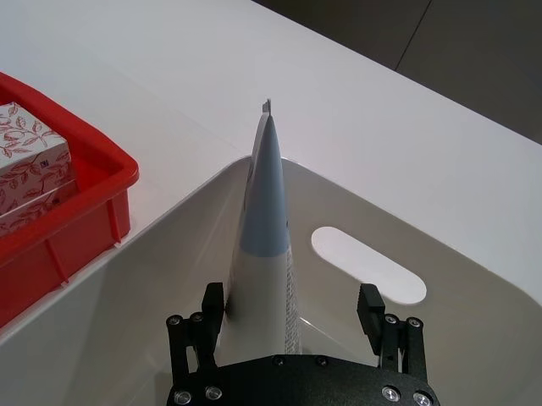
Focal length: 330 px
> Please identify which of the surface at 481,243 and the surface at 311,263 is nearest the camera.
The surface at 311,263
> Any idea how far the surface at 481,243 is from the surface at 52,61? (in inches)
~24.2 inches
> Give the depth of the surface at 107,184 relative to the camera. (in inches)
~8.4 inches
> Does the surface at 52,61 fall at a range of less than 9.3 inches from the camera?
No
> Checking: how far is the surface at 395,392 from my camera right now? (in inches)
~4.0 inches
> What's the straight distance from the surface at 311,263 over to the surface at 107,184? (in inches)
~6.1 inches
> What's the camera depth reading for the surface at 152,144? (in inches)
~15.1 inches
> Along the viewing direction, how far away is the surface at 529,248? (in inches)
~16.8 inches
